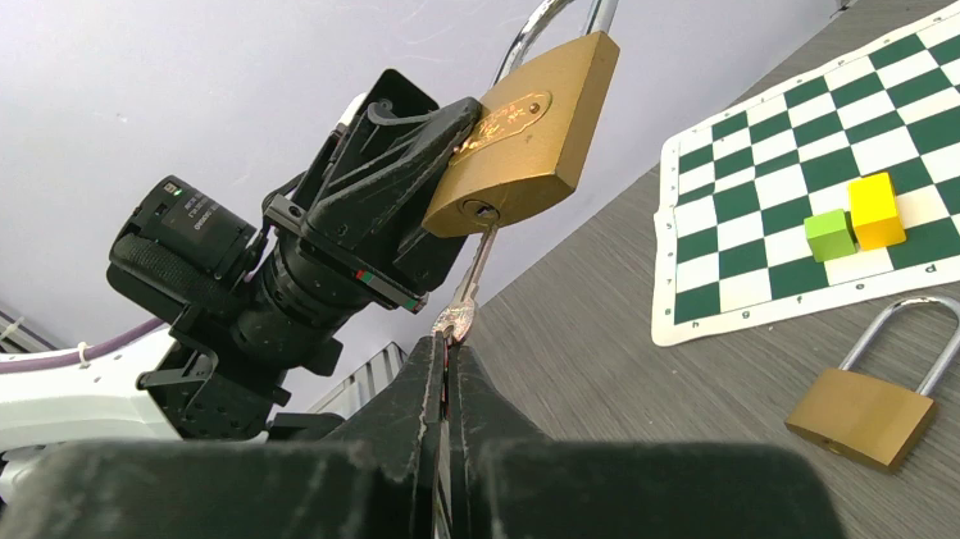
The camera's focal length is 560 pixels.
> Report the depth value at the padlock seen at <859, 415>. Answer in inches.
Estimated at 12 in.
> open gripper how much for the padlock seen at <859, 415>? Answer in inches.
Probably around 2 in.
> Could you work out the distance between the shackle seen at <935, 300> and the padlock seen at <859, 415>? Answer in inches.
Somewhere around 4 in.
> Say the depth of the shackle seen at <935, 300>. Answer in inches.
Close to 13 in.
